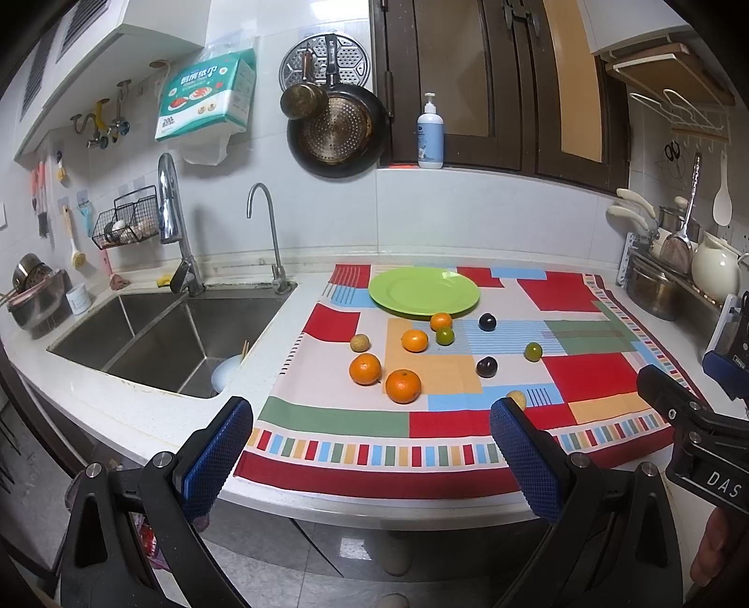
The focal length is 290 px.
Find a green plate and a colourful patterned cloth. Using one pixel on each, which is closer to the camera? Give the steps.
Green plate: at (422, 292), depth ~ 56.5 cm
Colourful patterned cloth: at (326, 433), depth ~ 28.7 cm
Compare the depths: 28.7 < 56.5
Closer to the camera: colourful patterned cloth
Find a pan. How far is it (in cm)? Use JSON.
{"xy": [341, 142], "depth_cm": 51.3}
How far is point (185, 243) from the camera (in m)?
0.601
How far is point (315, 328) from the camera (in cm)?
45.3
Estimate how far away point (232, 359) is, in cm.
61.2
